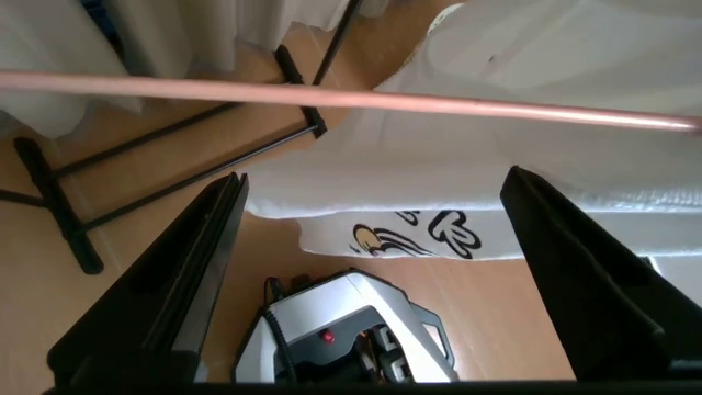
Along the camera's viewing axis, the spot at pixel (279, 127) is 45in out.
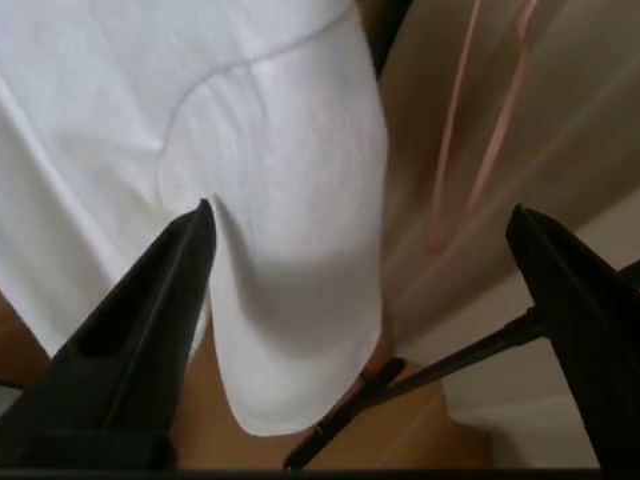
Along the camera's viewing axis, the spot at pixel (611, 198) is 19in out.
